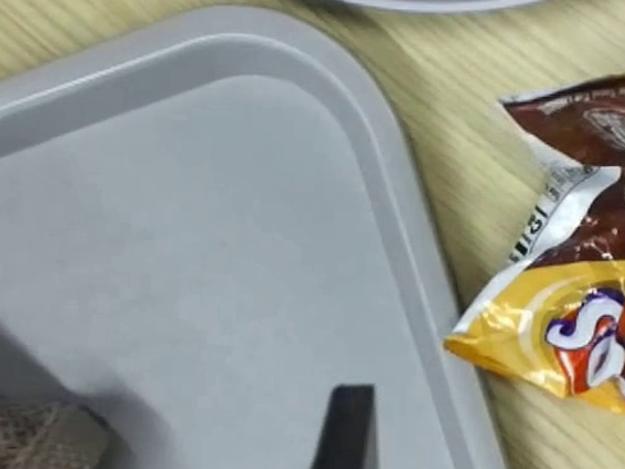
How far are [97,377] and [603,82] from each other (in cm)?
20.7

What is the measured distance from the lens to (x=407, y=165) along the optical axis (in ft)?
0.930

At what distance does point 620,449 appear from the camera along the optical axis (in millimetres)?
290

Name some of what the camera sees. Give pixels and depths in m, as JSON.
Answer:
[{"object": "gray tray", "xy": [156, 247], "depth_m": 0.328}]

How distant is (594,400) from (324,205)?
10.7cm

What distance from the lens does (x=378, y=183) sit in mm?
291

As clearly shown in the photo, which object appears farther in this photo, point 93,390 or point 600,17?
point 93,390

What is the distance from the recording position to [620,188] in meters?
0.259

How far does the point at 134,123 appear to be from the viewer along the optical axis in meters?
0.325

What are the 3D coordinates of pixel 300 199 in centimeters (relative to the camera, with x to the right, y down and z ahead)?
(-0.3, -1.1, 31.0)

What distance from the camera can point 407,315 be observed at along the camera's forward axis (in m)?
0.303

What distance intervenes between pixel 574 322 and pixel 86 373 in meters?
0.175

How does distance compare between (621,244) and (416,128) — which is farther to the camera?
(416,128)

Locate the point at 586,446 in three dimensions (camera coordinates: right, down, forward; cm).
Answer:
(9.0, 6.9, 29.3)

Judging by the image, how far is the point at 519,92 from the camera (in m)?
0.287

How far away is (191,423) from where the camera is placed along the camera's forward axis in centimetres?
33.2

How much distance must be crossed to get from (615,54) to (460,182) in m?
0.061

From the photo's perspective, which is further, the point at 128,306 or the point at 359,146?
the point at 128,306
